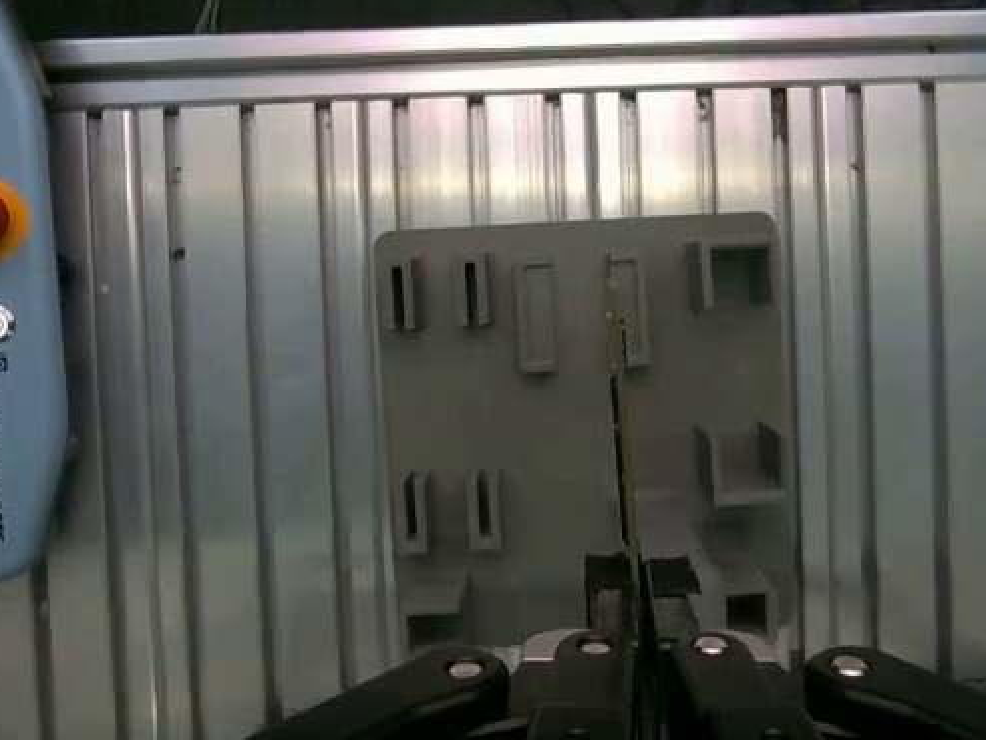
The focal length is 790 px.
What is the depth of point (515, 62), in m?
0.417
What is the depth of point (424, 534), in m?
0.383
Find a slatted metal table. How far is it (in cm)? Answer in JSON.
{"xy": [967, 396], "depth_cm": 41.7}
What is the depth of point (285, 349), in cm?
41.1
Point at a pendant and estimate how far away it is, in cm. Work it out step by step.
Position in the image: (0, 380)
Endpoints: (10, 18), (10, 573)
Apparent size = 573 − 18 = 555 px
Actual size ≈ 26.6 cm
Depth = focal length × actual size / apparent size = 790 × 26.6 / 555 = 37.9 cm
